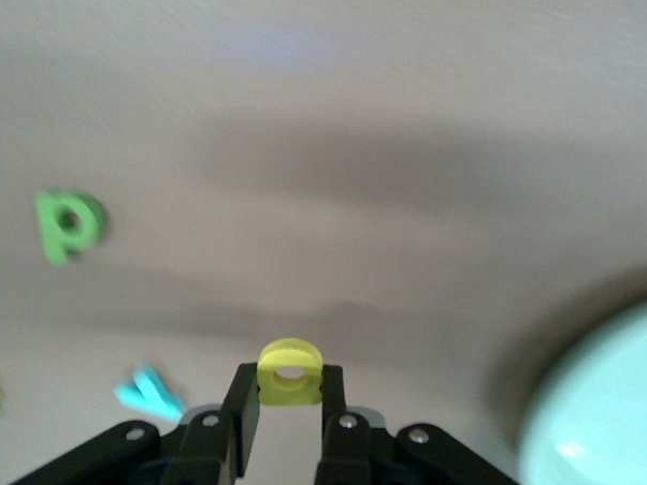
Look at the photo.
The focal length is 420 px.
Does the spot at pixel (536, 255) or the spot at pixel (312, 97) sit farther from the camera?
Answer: The spot at pixel (536, 255).
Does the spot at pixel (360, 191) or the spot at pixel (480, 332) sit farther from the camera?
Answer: The spot at pixel (480, 332).
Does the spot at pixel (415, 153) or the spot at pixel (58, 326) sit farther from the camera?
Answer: The spot at pixel (58, 326).
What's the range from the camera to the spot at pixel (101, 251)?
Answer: 19.4 centimetres.
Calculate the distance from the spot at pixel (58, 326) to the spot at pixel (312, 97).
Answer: 17.1 centimetres.
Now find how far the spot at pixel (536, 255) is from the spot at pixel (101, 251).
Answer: 20.9 centimetres.
